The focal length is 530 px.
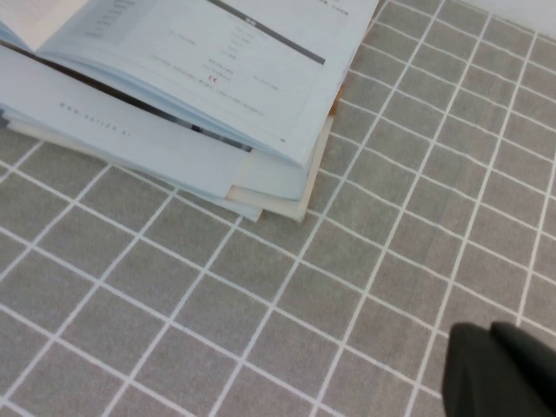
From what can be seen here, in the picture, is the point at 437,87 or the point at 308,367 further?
the point at 437,87

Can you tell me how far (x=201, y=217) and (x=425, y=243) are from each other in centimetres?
15.8

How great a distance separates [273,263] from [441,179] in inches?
6.19

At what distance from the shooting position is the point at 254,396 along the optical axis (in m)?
0.297

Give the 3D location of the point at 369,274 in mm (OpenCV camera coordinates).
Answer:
(62, 36, 353)

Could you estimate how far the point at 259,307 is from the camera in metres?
0.326

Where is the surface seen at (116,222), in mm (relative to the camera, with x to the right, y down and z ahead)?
(-102, 2, 338)

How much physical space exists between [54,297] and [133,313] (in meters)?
0.045

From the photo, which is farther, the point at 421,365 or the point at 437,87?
the point at 437,87

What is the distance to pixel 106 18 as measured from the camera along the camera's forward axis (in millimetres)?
388

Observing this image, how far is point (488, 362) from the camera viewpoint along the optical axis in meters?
0.096

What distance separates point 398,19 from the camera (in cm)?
50.7

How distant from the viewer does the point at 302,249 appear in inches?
13.89

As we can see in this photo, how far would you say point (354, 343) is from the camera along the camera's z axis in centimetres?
32.4

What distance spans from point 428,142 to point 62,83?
0.917 ft

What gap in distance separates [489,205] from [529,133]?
0.097 metres

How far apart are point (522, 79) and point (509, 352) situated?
460 millimetres

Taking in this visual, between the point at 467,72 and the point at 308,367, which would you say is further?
the point at 467,72

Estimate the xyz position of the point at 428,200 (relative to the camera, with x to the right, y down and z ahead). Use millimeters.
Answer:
(114, -15, 395)

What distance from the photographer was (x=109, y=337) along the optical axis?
0.982ft

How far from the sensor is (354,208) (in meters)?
0.379
